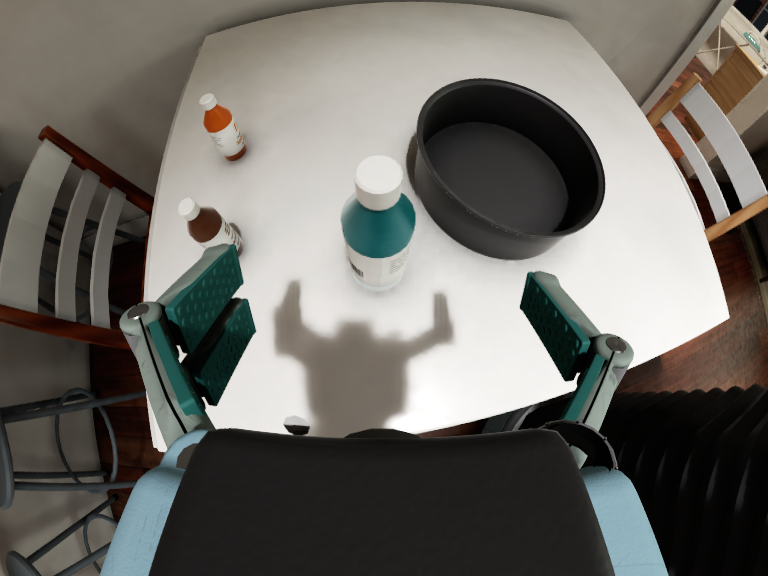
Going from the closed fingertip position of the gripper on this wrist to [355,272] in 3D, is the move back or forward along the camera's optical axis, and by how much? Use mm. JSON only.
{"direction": "forward", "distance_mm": 148}

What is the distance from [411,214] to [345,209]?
4.4 cm

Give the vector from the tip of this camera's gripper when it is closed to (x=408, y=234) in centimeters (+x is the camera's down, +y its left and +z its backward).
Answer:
(-3.6, -1.6, -8.0)

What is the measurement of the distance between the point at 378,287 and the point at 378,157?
14.5 centimetres

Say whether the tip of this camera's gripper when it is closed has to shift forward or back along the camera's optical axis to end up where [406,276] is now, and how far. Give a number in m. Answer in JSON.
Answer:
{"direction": "forward", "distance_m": 0.188}

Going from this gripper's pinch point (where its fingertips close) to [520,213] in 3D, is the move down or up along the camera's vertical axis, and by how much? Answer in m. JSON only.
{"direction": "up", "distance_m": 0.086}

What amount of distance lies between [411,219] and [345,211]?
4.4cm

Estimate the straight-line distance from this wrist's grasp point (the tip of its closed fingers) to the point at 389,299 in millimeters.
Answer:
182

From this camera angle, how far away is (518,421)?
766 millimetres

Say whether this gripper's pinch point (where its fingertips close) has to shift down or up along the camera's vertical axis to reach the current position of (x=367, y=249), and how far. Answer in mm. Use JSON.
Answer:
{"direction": "up", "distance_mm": 26}

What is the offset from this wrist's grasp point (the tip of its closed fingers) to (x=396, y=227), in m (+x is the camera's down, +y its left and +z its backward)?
(-0.039, -0.008, -0.069)

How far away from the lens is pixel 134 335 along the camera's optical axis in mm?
73

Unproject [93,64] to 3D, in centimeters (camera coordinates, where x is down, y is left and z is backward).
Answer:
(-52.1, 67.8, -40.0)

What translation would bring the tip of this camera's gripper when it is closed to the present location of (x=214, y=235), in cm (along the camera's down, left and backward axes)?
(-4.8, 15.4, -13.1)

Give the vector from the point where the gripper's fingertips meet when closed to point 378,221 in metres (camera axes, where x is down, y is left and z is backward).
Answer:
(-0.041, 0.004, -0.062)

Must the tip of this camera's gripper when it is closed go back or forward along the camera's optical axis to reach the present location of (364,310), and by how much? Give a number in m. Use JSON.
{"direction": "forward", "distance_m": 0.178}

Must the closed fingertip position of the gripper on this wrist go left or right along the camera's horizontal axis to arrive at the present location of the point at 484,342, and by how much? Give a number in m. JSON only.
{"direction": "right", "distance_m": 0.098}

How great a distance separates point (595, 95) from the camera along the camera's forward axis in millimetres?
421

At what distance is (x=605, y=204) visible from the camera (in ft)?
1.161

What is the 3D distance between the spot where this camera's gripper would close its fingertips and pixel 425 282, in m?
0.191
